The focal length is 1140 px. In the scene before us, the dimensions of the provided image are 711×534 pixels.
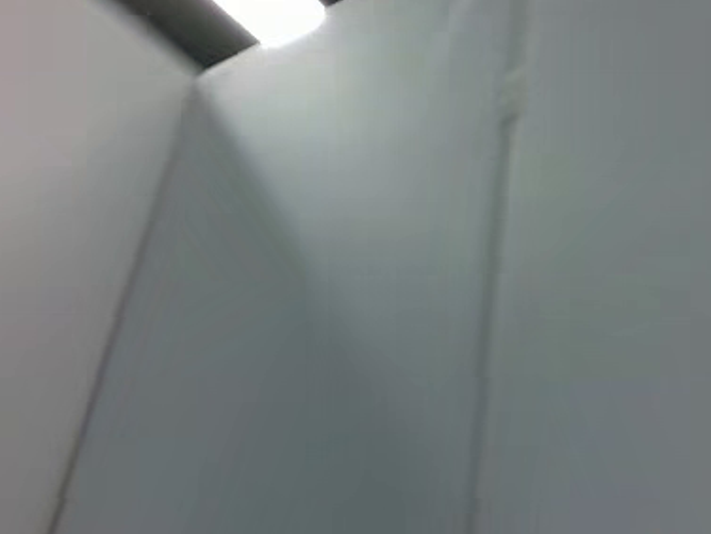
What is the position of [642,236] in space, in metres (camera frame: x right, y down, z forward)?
(0.164, -0.017, 0.641)

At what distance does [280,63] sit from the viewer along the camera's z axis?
3.501 ft

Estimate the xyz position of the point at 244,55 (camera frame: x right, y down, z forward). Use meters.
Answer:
(-0.108, -0.207, 1.127)

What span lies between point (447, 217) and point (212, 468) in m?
0.247

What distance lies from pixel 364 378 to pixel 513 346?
126mm

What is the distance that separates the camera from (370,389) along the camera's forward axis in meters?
0.752

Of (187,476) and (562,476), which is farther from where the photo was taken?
(187,476)

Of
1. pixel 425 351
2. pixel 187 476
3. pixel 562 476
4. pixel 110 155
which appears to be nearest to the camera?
pixel 562 476

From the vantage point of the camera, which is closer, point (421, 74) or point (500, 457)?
point (500, 457)

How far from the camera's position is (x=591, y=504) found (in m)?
0.582

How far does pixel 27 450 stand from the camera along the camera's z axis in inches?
36.37

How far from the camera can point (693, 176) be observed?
63.4 cm

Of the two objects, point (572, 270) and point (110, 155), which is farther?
point (110, 155)

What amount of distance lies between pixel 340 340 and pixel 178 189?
1.137 ft

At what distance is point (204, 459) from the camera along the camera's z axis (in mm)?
842

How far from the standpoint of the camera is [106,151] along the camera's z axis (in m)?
1.057

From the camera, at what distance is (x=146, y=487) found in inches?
34.45

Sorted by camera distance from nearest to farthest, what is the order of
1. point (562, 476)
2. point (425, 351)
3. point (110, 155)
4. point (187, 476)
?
point (562, 476)
point (425, 351)
point (187, 476)
point (110, 155)

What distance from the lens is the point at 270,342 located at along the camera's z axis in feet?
2.804

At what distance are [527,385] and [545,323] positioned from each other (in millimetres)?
40

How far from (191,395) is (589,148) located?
371 mm

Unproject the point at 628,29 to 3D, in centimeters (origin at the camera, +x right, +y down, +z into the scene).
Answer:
(18.0, -15.7, 73.9)

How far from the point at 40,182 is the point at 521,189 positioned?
0.454 meters
